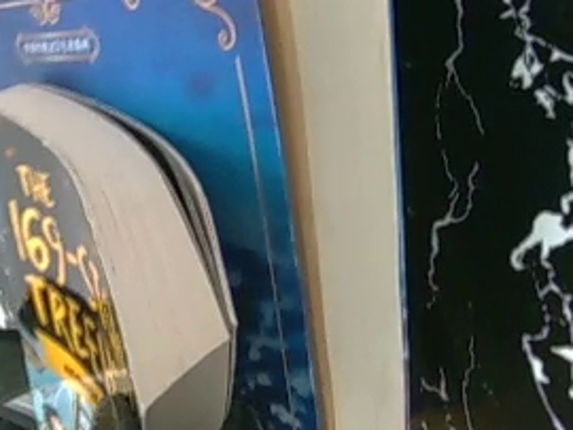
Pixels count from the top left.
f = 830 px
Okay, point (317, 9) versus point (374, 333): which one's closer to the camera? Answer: Point (317, 9)
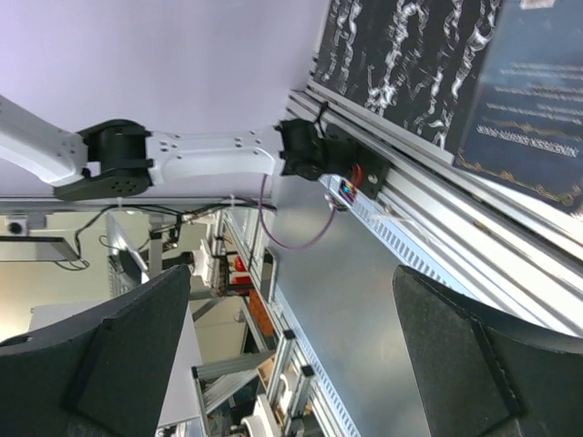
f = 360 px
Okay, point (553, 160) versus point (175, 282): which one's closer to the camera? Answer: Point (175, 282)
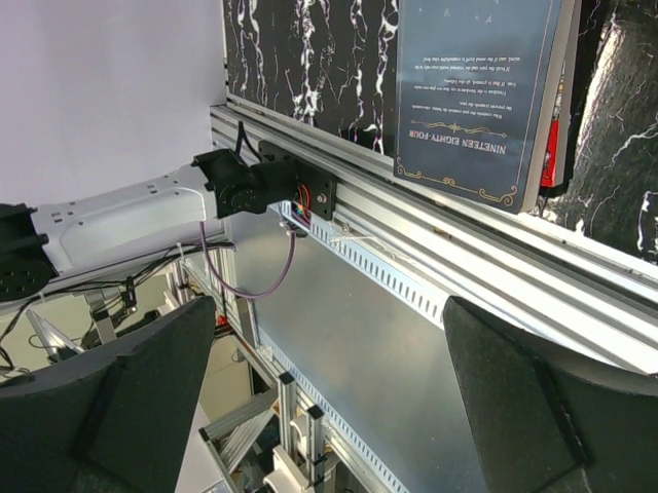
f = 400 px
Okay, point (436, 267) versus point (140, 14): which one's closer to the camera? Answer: Point (436, 267)
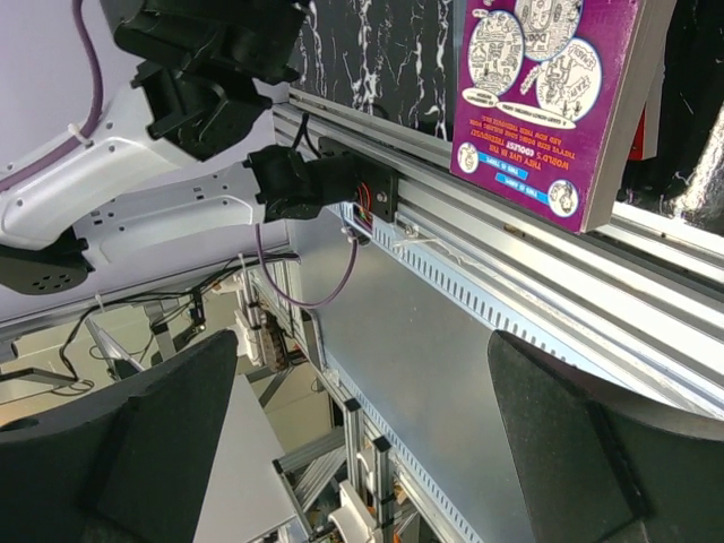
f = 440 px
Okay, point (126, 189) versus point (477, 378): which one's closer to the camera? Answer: Point (126, 189)
